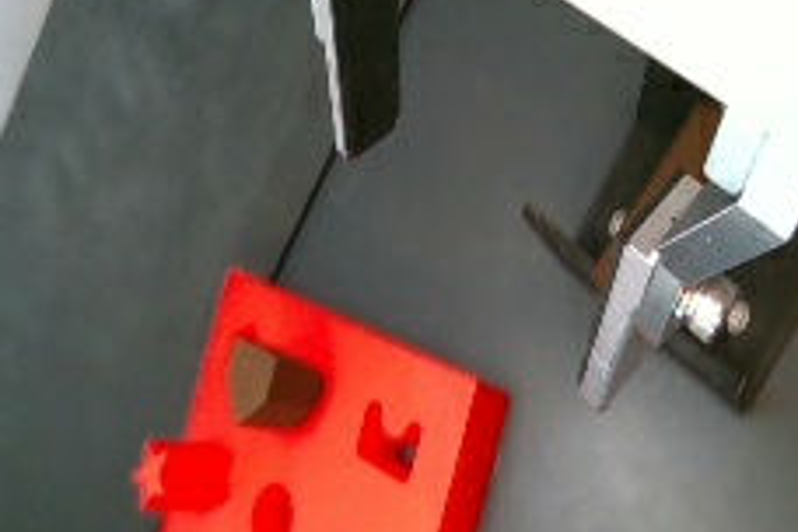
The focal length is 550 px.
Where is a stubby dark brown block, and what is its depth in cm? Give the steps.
Pixel: (267, 386)
Opposite edges: (229, 383), (323, 383)
Apparent span = 323 - 229 = 94 px
True span ≈ 5.7 cm
Depth = focal length * true span / apparent span = 550 * 5.7 / 94 = 33.4 cm
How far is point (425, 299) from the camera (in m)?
0.393
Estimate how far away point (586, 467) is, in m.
0.322
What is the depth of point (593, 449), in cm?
32.1
